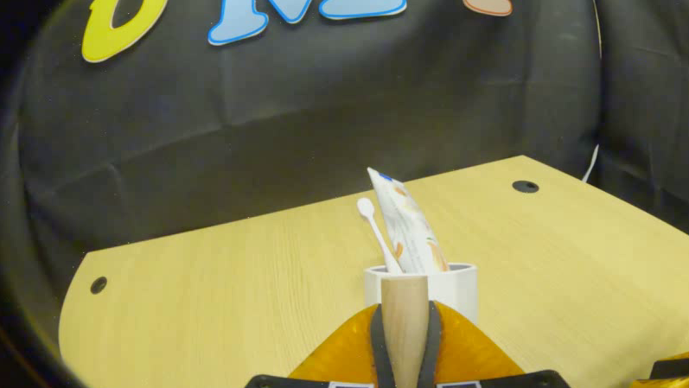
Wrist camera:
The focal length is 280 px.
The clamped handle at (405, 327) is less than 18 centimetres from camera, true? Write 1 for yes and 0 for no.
1
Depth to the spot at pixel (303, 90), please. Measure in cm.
52.2 centimetres
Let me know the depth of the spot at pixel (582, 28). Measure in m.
0.480 metres
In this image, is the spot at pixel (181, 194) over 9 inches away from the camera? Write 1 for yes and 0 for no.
1
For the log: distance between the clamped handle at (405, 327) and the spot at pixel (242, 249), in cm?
45.7 centimetres
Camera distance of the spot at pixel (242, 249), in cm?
49.8 centimetres
